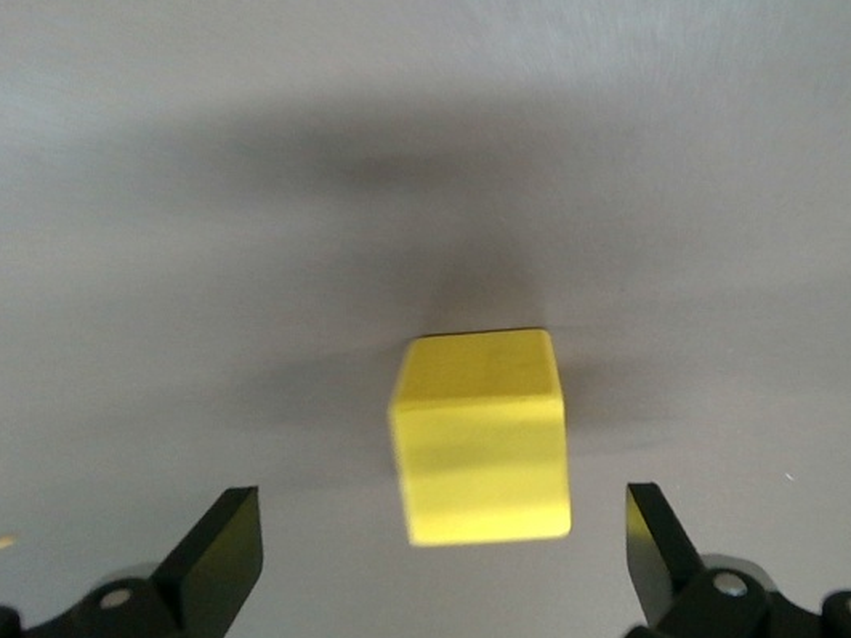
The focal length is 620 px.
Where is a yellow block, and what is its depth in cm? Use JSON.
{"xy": [475, 412], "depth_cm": 17.7}
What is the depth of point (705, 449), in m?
0.230
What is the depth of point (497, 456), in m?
0.180
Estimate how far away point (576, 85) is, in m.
0.193
